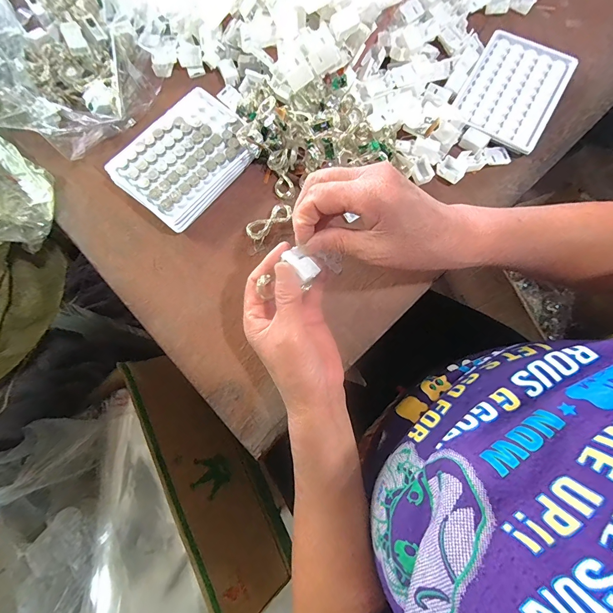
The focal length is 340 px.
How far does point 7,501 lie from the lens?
1.340ft

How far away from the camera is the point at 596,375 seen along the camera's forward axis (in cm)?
21.2

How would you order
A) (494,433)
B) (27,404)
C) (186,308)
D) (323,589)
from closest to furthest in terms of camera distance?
1. (494,433)
2. (323,589)
3. (186,308)
4. (27,404)

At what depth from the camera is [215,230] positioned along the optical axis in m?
0.35

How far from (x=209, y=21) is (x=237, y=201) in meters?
0.20

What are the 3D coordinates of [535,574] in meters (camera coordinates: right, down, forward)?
(0.102, 0.119, 0.152)

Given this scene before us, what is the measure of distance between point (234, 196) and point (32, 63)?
27.0 centimetres

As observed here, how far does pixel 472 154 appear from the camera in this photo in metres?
0.36

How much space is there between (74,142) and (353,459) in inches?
16.01

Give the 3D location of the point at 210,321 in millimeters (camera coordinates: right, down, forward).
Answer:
(-91, 14, 324)

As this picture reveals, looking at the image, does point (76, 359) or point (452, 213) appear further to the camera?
point (76, 359)

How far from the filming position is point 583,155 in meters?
1.13

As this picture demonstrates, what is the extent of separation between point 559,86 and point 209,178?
1.276 ft

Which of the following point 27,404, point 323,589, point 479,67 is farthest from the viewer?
point 27,404

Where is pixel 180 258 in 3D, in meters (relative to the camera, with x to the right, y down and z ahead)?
(-0.127, -0.048, 0.342)

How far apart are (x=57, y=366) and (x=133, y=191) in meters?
0.55

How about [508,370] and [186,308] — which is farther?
[186,308]

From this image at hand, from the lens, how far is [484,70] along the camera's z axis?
380 mm

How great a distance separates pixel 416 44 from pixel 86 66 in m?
0.37

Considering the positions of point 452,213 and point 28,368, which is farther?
point 28,368

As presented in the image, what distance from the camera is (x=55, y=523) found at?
500mm

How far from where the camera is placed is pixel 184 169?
1.097 feet

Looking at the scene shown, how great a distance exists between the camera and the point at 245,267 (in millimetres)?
336
